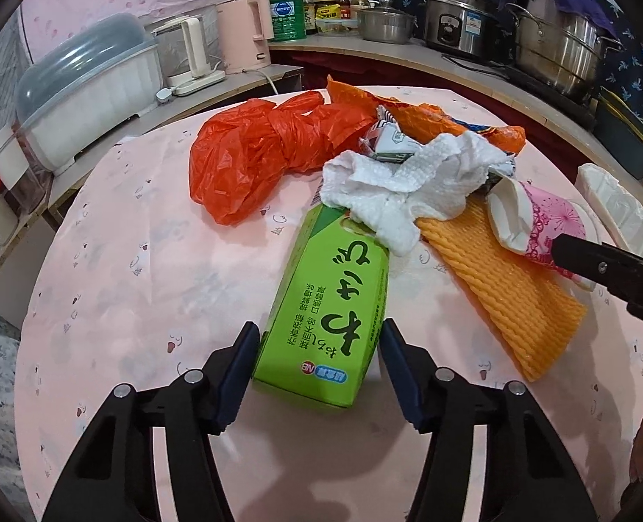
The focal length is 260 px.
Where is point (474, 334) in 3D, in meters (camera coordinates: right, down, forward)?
(0.088, 0.042, 0.128)

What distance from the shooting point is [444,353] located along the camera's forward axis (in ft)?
0.405

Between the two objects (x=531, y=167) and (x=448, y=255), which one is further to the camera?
(x=531, y=167)

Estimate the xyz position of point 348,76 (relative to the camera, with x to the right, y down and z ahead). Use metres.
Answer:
(0.073, -0.491, 0.568)

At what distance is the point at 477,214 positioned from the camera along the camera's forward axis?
0.164m

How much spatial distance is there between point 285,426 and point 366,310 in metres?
0.069

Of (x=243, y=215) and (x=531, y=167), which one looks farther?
(x=531, y=167)

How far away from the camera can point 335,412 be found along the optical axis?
0.110 meters

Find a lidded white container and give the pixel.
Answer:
(88, 95)

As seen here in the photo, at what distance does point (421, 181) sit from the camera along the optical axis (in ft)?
0.481

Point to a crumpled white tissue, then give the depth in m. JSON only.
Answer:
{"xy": [406, 184], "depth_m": 0.148}

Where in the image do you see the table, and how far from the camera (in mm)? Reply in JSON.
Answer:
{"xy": [146, 278], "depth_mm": 160}

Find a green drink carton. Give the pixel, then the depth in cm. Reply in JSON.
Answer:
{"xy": [329, 303], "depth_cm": 11.1}

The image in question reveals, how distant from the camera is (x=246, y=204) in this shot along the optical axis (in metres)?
0.170

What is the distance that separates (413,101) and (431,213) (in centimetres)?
26.4

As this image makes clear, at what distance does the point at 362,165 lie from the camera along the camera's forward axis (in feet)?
0.507

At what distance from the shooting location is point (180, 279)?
0.518 ft

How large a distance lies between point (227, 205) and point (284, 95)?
1.007 feet

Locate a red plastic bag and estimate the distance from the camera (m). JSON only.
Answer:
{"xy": [265, 147], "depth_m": 0.167}

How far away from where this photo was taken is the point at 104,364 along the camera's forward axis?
4.77 inches

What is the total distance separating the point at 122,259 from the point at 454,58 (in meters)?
0.847
